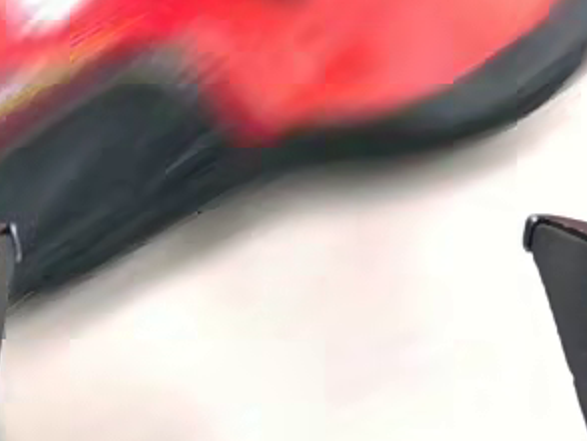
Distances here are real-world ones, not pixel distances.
Prompt: Give an estimate of the distance between pixel (x=156, y=156) and pixel (x=30, y=38).
Response: About 5.2cm

Prompt: Check whether the distance from the camera to pixel (x=106, y=310) exceeds 10cm. Reply YES or NO.
Response: YES

Prompt: How far off is pixel (x=140, y=58) from pixel (x=106, y=310)?
Response: About 7.2cm

Prompt: At what distance from the camera does pixel (x=128, y=228) appear?
Response: About 20.3cm

Prompt: Checking: how far is pixel (x=156, y=156) from my camera right now?
Response: About 20.7cm

